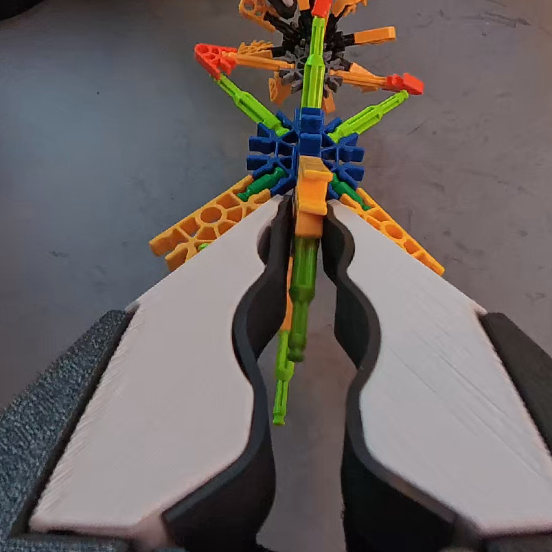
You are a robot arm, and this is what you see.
(1) Distance to point (507,307) exceeds distance to point (366,330) by how much? No need to be exact.
Solution: 9 cm
(2) Farther one, point (465,410) or point (301,242)?
Solution: Point (301,242)
(3) Which of these two is further from the camera: point (167,441), point (268,179)?
Solution: Point (268,179)
